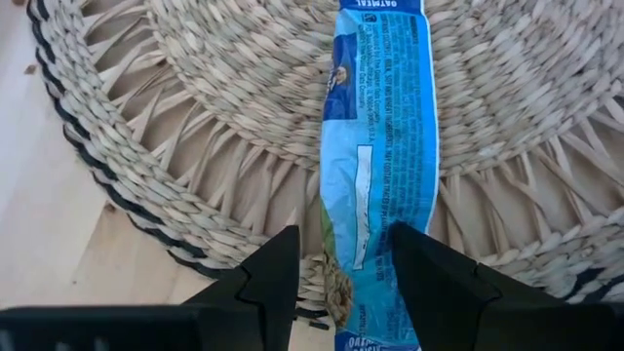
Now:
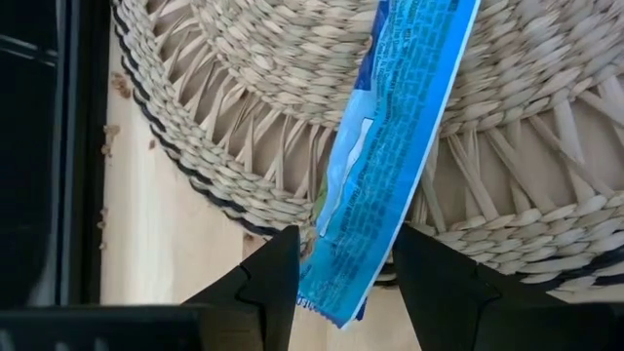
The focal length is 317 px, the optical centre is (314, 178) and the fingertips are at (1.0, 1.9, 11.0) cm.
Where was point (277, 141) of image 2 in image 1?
[178, 122]
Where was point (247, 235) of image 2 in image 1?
[109, 205]
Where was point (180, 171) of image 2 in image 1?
[56, 112]
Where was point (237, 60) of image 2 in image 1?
[166, 27]
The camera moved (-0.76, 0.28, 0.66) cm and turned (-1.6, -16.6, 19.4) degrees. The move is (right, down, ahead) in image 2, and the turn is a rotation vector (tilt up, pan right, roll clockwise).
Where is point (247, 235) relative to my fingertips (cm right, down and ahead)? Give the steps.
In image 1: (109, 205)
Lens distortion: small, but the shift is too small to rely on once the turn is undone
Estimated depth ≈ 16.2 cm
Right of the camera = (x − centre x) × depth ÷ focal length = (247 − 314) × 16.2 ÷ 317 = -3.4 cm
Down from the camera = (y − centre y) × depth ÷ focal length = (235 − 178) × 16.2 ÷ 317 = 2.9 cm
From the fingertips = (right, down, depth) − fingertips = (-3.4, 2.9, 16.2) − (1.0, 1.9, 11.0) = (-4.4, 1.0, 5.2) cm
Between the fingers? no
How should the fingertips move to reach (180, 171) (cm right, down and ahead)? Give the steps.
In image 1: (56, 112)
Lens distortion: small
With the camera's turn undone = (56, 112) rotated by (1.6, 16.6, -19.4) degrees = (174, 176)
Shift in x = 174 − 180 = -6 px, too small to triangulate
Estimated depth ≈ 18.0 cm
Right of the camera = (x − centre x) × depth ÷ focal length = (180 − 314) × 18.0 ÷ 317 = -7.6 cm
Down from the camera = (y − centre y) × depth ÷ focal length = (171 − 178) × 18.0 ÷ 317 = -0.4 cm
From the fingertips = (right, down, depth) − fingertips = (-7.6, -0.4, 18.0) − (1.0, 1.9, 11.0) = (-8.6, -2.3, 7.0) cm
Between the fingers? no
